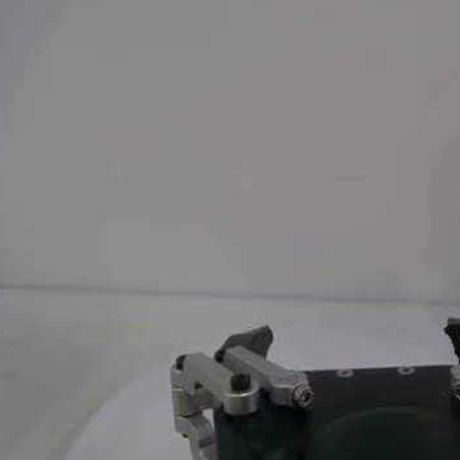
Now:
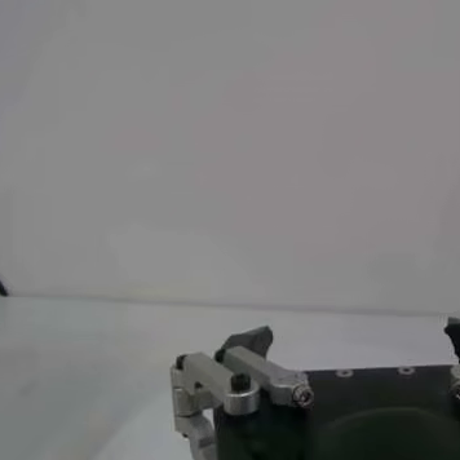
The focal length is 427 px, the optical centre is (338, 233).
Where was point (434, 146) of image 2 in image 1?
[409, 140]
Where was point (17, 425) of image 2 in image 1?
[7, 410]
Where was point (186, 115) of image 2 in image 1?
[166, 108]
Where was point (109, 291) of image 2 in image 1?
[91, 281]
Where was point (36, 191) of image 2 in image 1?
[15, 183]
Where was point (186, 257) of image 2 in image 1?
[168, 248]
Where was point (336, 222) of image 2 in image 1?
[314, 213]
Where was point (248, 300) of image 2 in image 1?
[229, 289]
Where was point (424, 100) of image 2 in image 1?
[399, 95]
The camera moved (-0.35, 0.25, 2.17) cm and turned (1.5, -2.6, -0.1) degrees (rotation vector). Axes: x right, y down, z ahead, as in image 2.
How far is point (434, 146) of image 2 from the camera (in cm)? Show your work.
In image 1: (409, 140)
Lens distortion: small
Without the rotation = (409, 140) rotated by (-1.5, 2.6, 0.1) degrees = (429, 151)
Shift in x = 429 - 434 = -5 px, too small to triangulate
Depth by eye ≈ 56.1 cm
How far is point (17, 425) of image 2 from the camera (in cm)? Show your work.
In image 1: (7, 410)
Lens distortion: too large to triangulate
Depth by eye ≈ 33.6 cm
